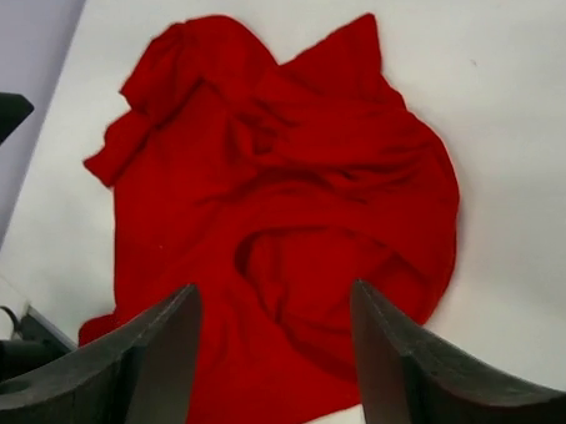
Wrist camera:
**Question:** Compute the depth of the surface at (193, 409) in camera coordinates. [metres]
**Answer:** 0.416 m

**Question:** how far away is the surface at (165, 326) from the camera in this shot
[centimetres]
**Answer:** 10.5 cm

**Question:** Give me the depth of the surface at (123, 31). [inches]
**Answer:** 27.3 in

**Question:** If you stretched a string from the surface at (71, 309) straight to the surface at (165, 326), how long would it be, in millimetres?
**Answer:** 558 mm

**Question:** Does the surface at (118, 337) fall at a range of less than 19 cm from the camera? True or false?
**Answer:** true

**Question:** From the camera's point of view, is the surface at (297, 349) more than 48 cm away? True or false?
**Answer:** false

